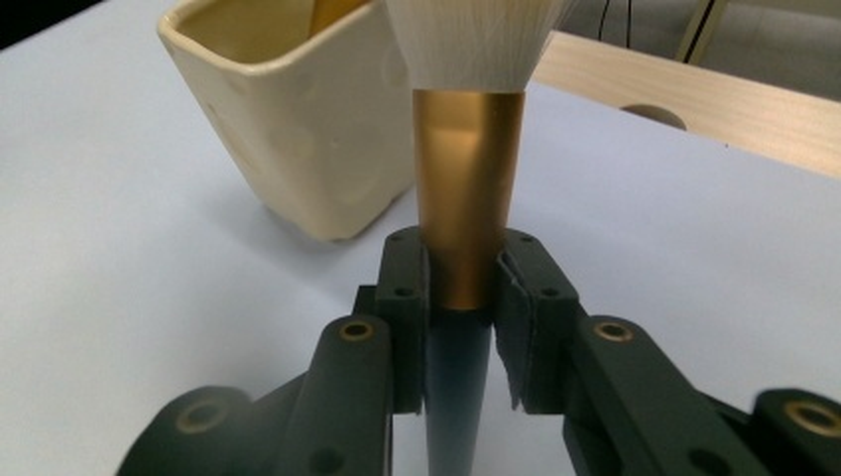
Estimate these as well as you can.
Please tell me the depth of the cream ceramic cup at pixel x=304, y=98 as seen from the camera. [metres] 0.16 m
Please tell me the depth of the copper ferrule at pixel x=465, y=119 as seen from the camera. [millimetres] 68 mm
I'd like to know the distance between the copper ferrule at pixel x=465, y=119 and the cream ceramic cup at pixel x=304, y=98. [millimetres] 106 mm
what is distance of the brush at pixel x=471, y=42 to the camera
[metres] 0.06 m
